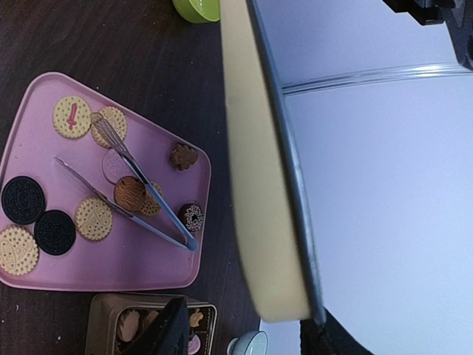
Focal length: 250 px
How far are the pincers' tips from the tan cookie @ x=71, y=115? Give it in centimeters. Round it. About 25 cm.
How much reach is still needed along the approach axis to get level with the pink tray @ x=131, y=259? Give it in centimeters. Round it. Around 16 cm forward.
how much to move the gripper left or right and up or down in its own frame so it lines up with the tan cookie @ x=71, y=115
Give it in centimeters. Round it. It's 18 cm left and 6 cm up.
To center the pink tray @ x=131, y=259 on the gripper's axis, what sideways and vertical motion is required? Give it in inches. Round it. Go 6 in left and 5 in down.
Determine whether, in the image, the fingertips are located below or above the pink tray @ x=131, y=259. In the image, the fingertips are below the pink tray @ x=131, y=259.
